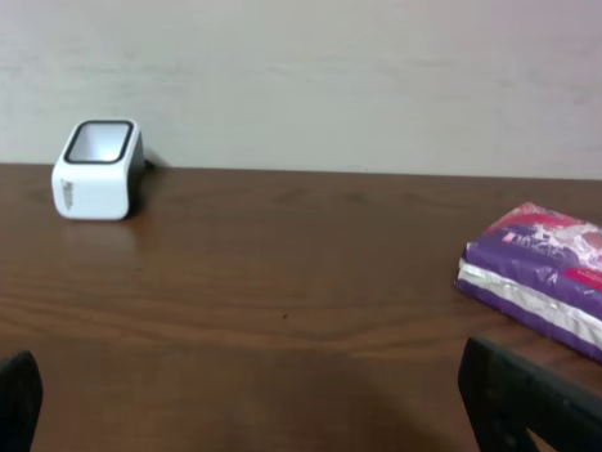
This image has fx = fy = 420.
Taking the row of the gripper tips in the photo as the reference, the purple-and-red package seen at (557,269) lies above it.
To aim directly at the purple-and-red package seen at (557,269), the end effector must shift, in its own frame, down.
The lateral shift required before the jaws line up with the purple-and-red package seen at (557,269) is 23.9 cm right.
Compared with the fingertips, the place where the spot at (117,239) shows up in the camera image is higher.
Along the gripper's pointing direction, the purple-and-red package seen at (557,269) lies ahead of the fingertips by 20.3 cm.
